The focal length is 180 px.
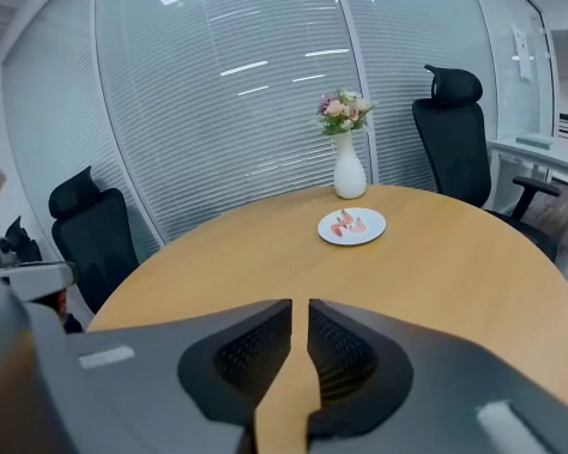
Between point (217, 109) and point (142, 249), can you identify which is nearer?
point (217, 109)

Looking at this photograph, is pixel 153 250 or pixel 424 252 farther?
pixel 153 250

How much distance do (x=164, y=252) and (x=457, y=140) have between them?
1.177m

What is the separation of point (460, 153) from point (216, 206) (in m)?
1.094

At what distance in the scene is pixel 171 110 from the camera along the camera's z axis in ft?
1.950

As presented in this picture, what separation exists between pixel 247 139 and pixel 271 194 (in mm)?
255

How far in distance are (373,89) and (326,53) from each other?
9.63 inches

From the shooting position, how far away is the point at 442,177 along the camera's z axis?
0.524m

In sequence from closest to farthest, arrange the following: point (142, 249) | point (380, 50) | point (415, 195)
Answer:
1. point (415, 195)
2. point (380, 50)
3. point (142, 249)

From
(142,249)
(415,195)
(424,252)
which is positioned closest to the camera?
(424,252)

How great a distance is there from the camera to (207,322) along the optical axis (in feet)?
0.207

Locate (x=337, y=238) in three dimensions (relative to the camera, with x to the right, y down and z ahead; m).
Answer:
(0.111, 0.026, 0.366)

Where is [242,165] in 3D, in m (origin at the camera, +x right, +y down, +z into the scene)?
(-0.176, -0.254, 0.724)

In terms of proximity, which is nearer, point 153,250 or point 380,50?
point 380,50

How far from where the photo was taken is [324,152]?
0.711 meters

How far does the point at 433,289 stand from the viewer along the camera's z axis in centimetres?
20.4

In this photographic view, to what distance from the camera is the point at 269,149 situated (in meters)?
0.696

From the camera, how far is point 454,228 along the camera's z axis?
27.9cm

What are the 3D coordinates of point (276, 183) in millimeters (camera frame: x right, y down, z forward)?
(-35, -187, 767)

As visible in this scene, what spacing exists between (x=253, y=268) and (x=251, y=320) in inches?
12.12

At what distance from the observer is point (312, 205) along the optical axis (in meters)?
0.561

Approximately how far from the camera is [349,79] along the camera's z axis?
0.562 meters

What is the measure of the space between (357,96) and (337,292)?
18.75 inches
